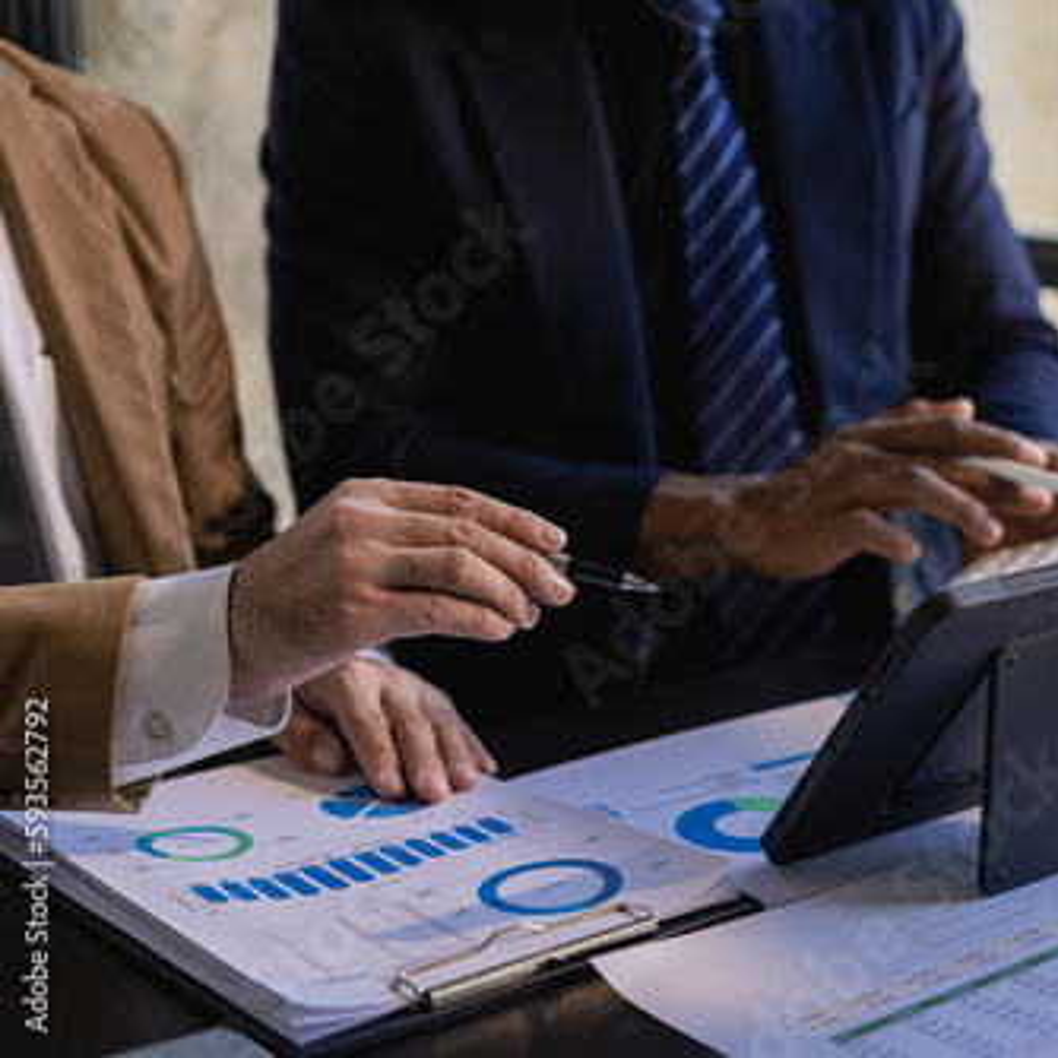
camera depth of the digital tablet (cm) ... 117.6
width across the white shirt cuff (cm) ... 7.1
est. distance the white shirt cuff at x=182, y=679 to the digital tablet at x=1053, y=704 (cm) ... 36.3
